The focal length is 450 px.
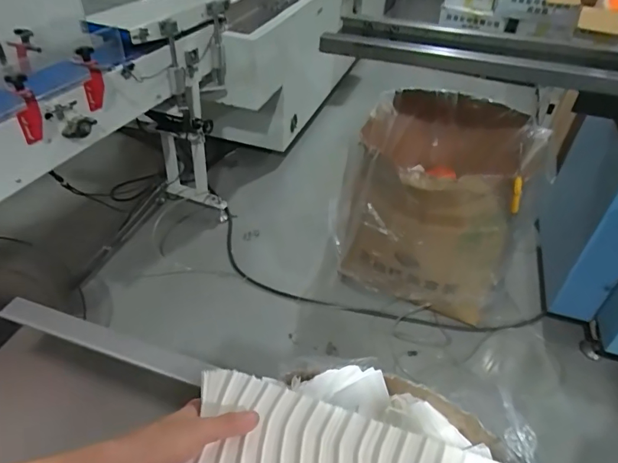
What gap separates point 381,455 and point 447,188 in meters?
1.077

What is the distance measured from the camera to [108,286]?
182.6 centimetres

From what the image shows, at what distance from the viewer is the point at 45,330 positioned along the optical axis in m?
0.571

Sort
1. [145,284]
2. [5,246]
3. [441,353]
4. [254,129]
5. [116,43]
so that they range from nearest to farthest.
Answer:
[5,246]
[116,43]
[441,353]
[145,284]
[254,129]

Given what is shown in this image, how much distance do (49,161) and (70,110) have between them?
0.152 meters

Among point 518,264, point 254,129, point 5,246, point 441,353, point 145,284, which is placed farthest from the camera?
point 254,129

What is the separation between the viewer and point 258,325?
5.804ft

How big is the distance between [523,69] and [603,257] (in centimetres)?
67.5

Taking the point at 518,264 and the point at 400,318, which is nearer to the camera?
the point at 400,318

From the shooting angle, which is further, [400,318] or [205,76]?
[205,76]

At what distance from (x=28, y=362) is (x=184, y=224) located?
1.641m

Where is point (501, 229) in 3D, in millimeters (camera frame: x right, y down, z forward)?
(644, -7, 1488)

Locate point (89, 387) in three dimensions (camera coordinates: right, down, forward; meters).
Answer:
(-0.293, 0.209, 0.595)

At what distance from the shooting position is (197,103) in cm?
209.2

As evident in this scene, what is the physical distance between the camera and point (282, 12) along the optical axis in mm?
2301

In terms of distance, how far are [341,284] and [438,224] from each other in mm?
520

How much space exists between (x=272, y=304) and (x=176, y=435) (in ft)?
4.743

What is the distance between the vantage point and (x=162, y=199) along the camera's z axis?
2240 mm

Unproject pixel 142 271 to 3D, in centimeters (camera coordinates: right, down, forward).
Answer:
(-69.6, 16.6, 185.8)

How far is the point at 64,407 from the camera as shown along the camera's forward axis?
582mm

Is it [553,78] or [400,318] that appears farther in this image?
[400,318]

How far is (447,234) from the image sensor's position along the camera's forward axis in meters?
1.496

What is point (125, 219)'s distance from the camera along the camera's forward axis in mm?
2118
